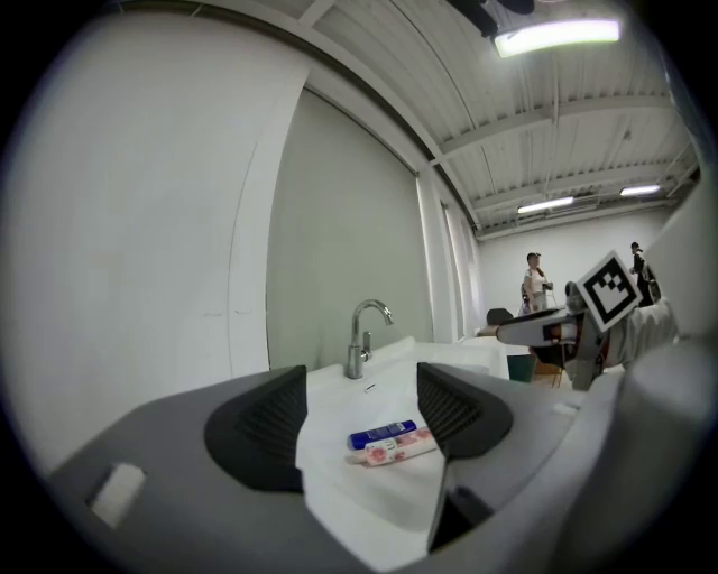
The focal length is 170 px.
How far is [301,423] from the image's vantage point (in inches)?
3.00

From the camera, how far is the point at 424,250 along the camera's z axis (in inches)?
60.86

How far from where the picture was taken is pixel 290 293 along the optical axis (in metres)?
0.594

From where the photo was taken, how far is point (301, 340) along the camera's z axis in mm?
596

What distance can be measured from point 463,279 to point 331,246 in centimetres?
214.4

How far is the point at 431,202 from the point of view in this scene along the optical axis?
1606 millimetres

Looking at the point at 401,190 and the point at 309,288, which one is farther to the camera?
the point at 401,190

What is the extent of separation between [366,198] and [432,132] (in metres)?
1.395

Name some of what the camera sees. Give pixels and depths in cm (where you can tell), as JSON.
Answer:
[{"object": "sink", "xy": [343, 493]}, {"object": "blue bottle", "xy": [384, 434], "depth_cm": 35.3}]

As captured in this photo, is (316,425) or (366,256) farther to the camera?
(366,256)

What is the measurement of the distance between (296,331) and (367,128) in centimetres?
161.5

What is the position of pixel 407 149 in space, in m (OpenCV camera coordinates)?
(0.457, -1.331, 1.381)

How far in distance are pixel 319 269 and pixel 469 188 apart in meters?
2.952

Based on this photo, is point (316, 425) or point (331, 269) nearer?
point (316, 425)

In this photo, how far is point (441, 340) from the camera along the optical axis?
147.2cm

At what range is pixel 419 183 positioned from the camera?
1.684 metres

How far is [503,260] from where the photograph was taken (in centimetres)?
322.0

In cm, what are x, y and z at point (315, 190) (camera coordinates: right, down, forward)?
(-21.8, -44.7, 72.8)
